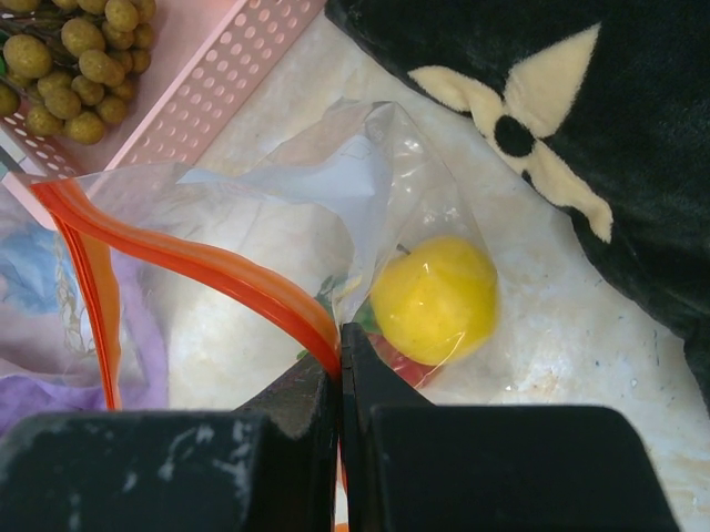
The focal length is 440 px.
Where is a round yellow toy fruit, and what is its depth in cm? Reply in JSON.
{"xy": [435, 296], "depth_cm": 25.2}
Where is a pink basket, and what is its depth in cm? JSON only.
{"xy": [217, 47], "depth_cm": 28.1}
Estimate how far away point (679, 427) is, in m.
0.289
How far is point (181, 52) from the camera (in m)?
0.369
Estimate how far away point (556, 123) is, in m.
0.228
